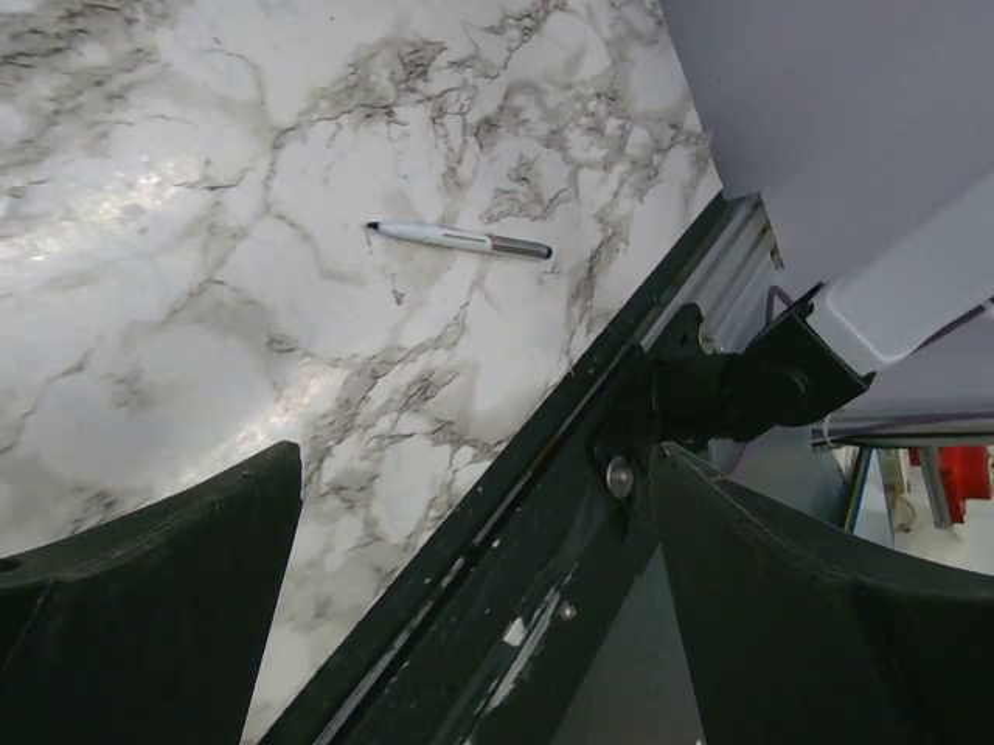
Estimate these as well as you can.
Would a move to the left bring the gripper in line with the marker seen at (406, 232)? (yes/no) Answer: yes
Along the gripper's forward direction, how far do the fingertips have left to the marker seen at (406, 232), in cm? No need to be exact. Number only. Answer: 17
